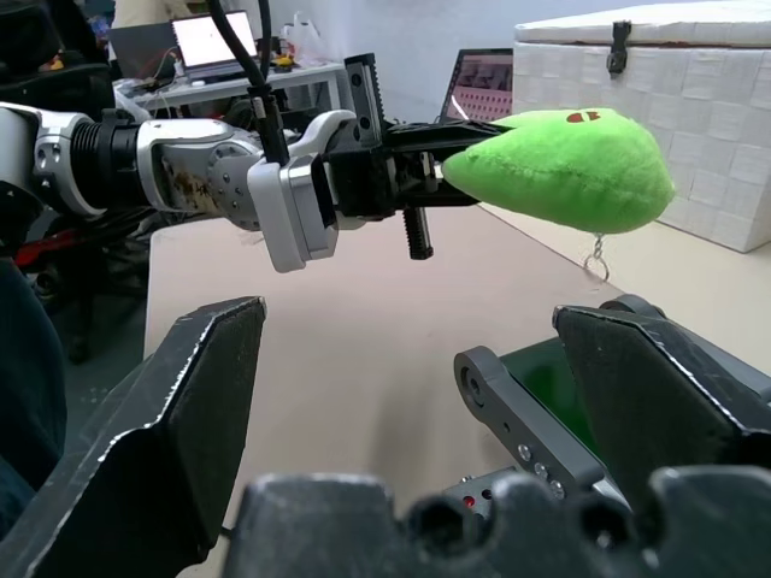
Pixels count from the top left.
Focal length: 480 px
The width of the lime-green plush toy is 0.040 metres.
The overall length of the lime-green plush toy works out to 0.070 metres.
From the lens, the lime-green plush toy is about 0.166 metres away.
